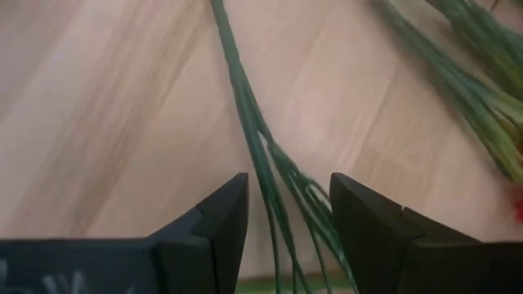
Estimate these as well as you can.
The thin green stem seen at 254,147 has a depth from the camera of 112 millimeters.
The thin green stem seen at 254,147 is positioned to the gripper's left.
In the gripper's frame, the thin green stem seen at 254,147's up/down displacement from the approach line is 16 millimeters up.
